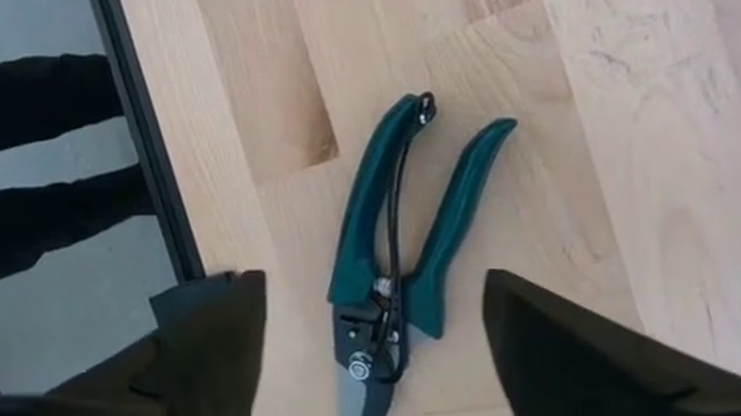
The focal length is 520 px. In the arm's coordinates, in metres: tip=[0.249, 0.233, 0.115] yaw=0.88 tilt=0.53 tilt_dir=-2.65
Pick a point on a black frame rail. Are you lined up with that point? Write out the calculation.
Black frame rail: pixel (162, 183)
Going straight down, the gripper lands at: (475, 212)
Error right in the image ≈ -0.164 m
Error up in the image ≈ -0.002 m
Image right, in the arm's axes = (cos(yaw), sin(yaw)) = (cos(0.88), sin(0.88)) = (0.637, 0.771)
Image up, in the arm's axes = (-sin(yaw), cos(yaw)) = (-0.771, 0.637)
Move = error right × image right + error up × image up = -0.164 × (0.637, 0.771) + (-0.002) × (-0.771, 0.637) = (-0.103, -0.128) m
New position = tip + move = (0.249, 0.233) + (-0.103, -0.128) = (0.146, 0.105) m
Distance to move = √((-0.103)² + (-0.128)²) = 0.164 m
Lined up (within 0.02 m)? 0.164 ≥ 0.02, so no
